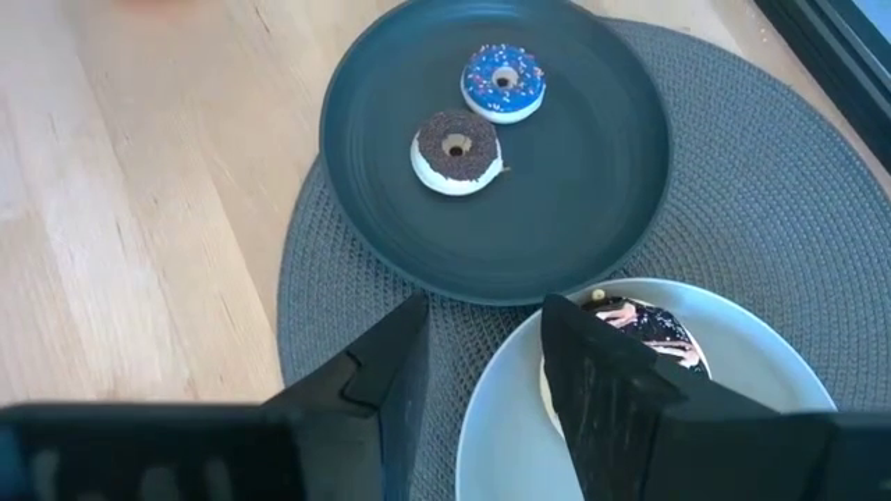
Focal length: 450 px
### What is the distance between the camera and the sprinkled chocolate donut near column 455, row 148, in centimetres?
Approximately 25 centimetres.

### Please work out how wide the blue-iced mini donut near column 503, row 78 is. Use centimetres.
Probably around 5 centimetres.

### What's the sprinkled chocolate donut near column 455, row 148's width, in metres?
It measures about 0.05 metres.

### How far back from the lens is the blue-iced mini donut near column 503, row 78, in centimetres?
Maybe 27 centimetres.

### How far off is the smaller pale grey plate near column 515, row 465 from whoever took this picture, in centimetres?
It's about 23 centimetres away.

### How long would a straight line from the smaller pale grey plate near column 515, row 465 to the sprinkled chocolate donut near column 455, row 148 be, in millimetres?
~171 millimetres

